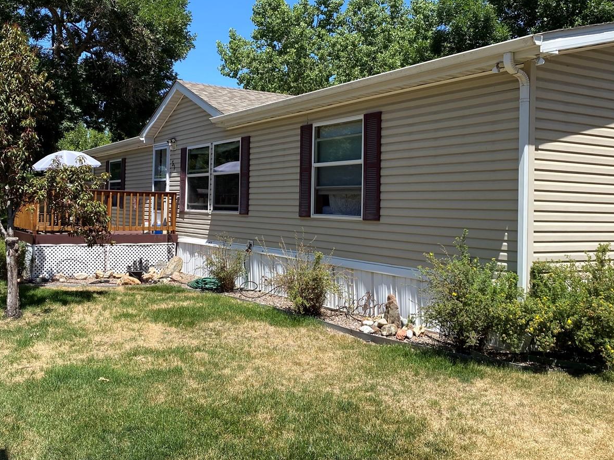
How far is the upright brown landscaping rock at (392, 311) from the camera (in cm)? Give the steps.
Endpoints: (390, 293), (398, 328)
True size: about 45.7 cm
Size in pixels = sqrt((398 - 390)^2 + (328 - 293)^2) = 36 px
Focal length: about 520 px
Distance from the camera = focal length * true size / size in pixels = 520 * 45.7 / 36 = 660.1 cm
